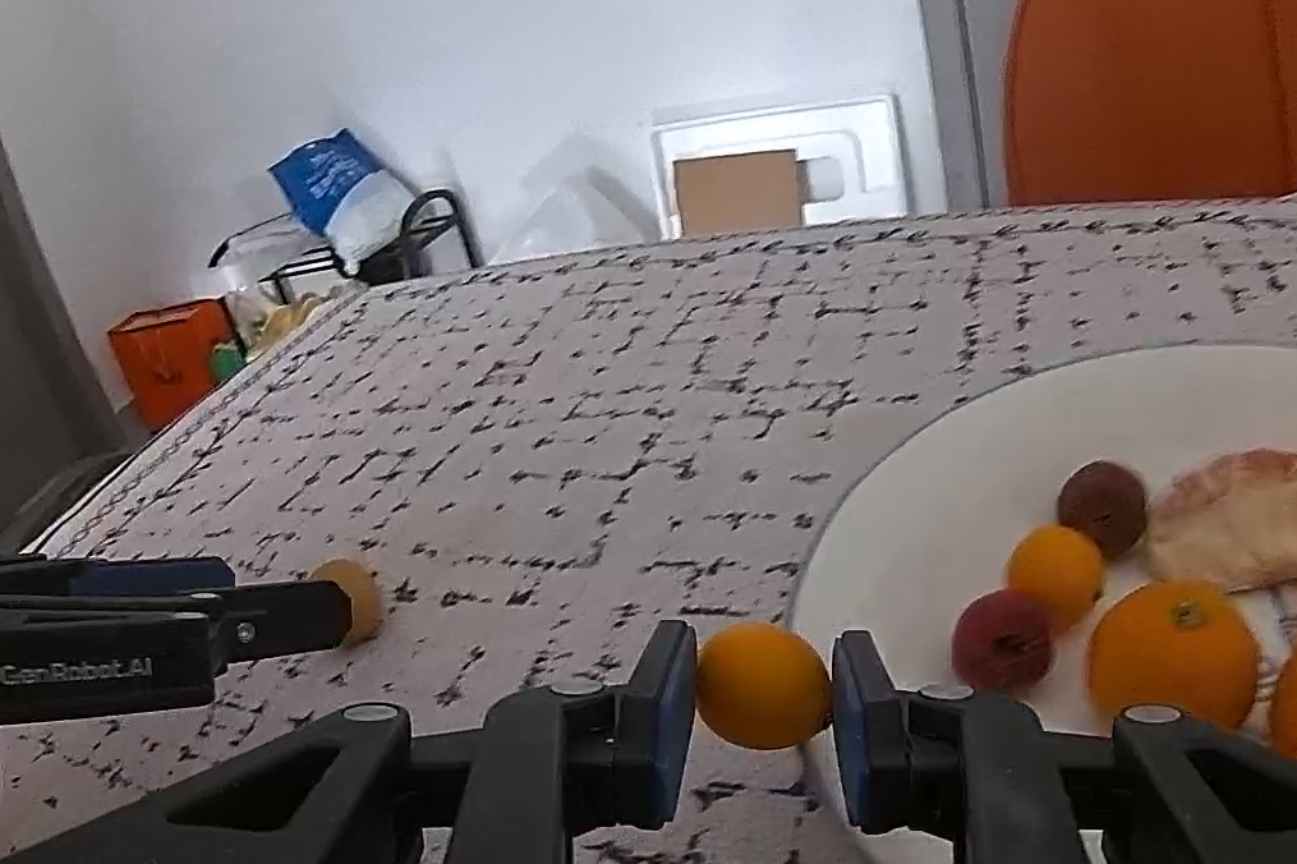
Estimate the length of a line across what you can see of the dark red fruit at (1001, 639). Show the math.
Actual size ≈ 2.2 cm
Opposite edges: (952, 639), (1051, 639)
Size in the image = 1051 − 952 = 99 px
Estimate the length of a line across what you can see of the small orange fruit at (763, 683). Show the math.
Actual size ≈ 1.8 cm
Opposite edges: (763, 624), (763, 749)
Size in the image = 749 − 624 = 125 px
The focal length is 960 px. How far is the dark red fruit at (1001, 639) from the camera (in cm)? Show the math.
Depth = focal length × actual size / size in the image = 960 × 2.2 / 99 = 21.3 cm
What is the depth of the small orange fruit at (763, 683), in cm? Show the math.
Depth = focal length × actual size / size in the image = 960 × 1.8 / 125 = 13.8 cm
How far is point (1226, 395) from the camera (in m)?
0.247
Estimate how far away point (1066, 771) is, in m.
0.085
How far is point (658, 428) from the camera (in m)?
0.345
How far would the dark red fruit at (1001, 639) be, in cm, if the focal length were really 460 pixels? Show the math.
Depth = focal length × actual size / size in the image = 460 × 2.2 / 99 = 10.2 cm
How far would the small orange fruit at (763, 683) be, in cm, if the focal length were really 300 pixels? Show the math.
Depth = focal length × actual size / size in the image = 300 × 1.8 / 125 = 4.3 cm
